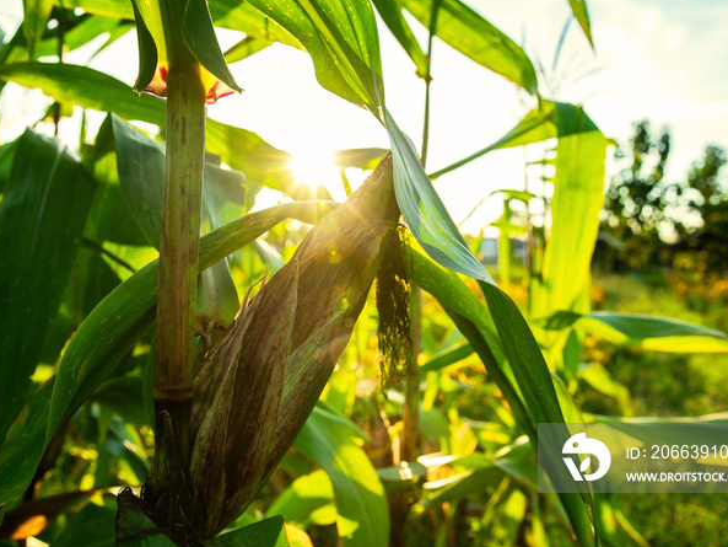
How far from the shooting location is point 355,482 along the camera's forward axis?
463mm

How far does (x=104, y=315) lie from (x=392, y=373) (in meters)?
0.21

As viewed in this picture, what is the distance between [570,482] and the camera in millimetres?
309

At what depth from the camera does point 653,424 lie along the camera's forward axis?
0.54 metres

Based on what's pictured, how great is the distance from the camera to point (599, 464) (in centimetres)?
52

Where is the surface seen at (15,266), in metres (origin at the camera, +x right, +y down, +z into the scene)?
(-0.27, -0.01, 0.38)

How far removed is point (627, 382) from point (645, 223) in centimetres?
1917

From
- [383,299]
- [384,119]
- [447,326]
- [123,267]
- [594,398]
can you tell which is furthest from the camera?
[594,398]

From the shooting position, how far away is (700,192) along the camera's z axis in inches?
728

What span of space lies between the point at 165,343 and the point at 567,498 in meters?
0.26

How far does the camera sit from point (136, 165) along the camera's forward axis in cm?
37

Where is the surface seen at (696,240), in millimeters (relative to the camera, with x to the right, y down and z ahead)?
(9142, -907, 14406)

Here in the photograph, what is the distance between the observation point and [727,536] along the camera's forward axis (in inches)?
43.0

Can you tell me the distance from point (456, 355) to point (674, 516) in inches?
38.8

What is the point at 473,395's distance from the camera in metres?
1.89

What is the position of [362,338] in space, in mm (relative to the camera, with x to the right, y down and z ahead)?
(-3, 125, 978)

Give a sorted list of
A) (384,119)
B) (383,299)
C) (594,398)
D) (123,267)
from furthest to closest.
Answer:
(594,398), (123,267), (383,299), (384,119)

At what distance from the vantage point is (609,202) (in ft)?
56.5

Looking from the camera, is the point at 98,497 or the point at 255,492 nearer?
the point at 255,492

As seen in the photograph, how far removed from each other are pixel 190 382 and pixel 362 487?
0.28m

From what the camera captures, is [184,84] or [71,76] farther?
[71,76]

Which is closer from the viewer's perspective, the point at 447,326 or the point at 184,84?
the point at 184,84

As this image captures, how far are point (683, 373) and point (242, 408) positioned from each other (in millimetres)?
2901
